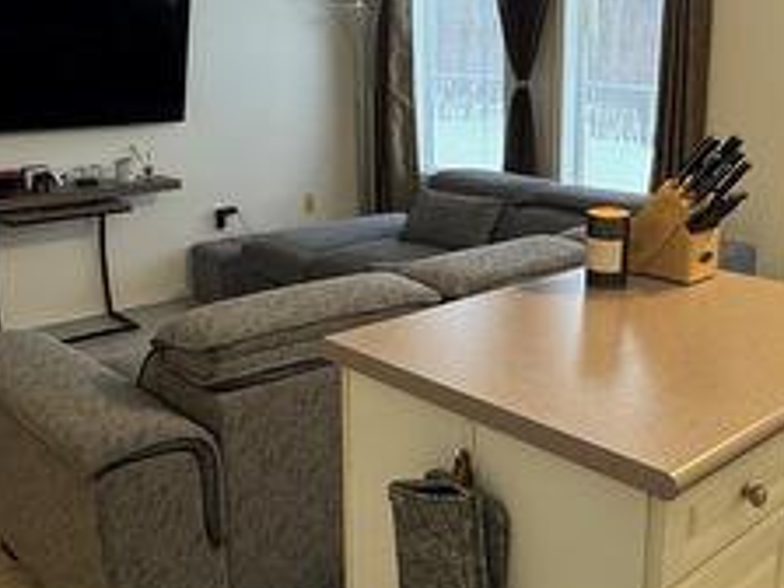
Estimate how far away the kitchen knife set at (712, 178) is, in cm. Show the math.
Opposite edges: (711, 136), (711, 230)
Physical span ~ 20.3 cm
Span in the image = 230 - 136 = 94 px
Focal length ~ 920 px
Distance from the camera = focal length * physical span / span in the image = 920 * 20.3 / 94 = 198.7 cm
